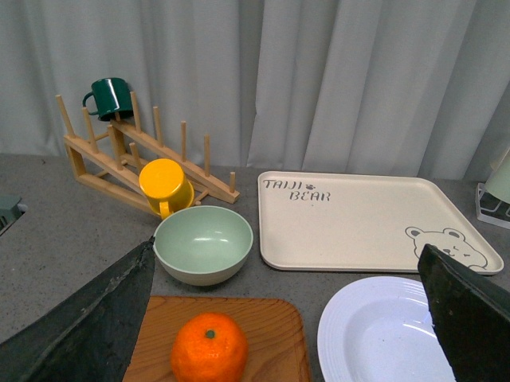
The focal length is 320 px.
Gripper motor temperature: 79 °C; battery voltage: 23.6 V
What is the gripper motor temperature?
The gripper motor temperature is 79 °C.

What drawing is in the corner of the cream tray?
A simple bear outline

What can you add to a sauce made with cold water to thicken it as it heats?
Cornstarch

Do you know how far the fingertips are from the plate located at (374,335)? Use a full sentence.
The plate located at (374,335) is located 0.35m from the end effector's fingertips.

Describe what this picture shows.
A robot's gripper is over a dark grey table holding an orange on a brown wooden board, a green bowl, a white plate, a cream tray and a wooden rack with mugs, with pale curtains behind.

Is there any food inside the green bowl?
No, the green bowl is empty.

